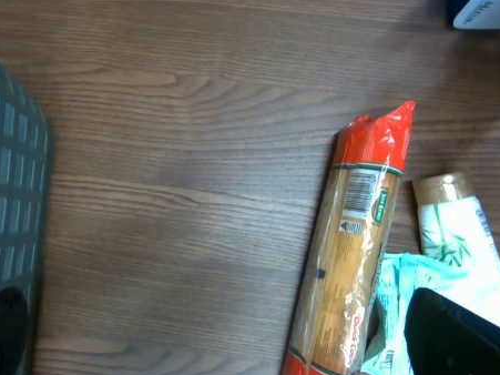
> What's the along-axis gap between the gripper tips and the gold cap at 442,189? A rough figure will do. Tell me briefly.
The gold cap at 442,189: 0.23 meters.
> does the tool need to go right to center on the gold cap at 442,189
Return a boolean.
true
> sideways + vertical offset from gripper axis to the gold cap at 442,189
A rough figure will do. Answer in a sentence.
It's 0.22 meters right and 0.08 meters down.
